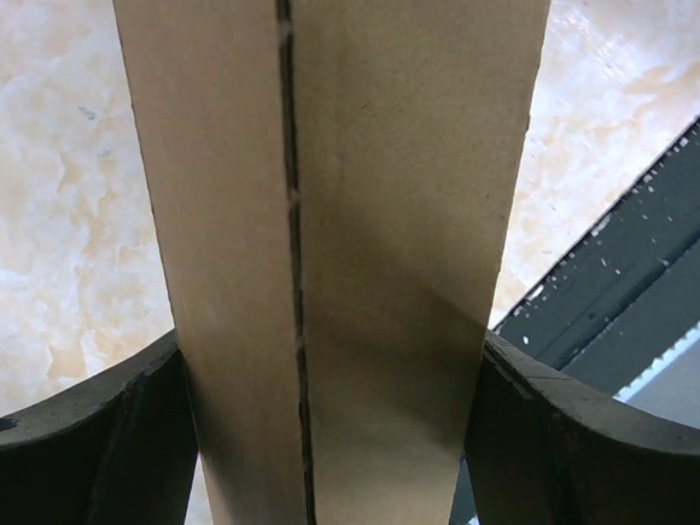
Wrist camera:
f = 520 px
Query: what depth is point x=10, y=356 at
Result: I'd estimate 15 in.
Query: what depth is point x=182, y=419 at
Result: I'd estimate 5 in.
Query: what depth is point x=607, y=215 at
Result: I'd estimate 14 in.
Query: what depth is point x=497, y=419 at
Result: I'd estimate 4 in.
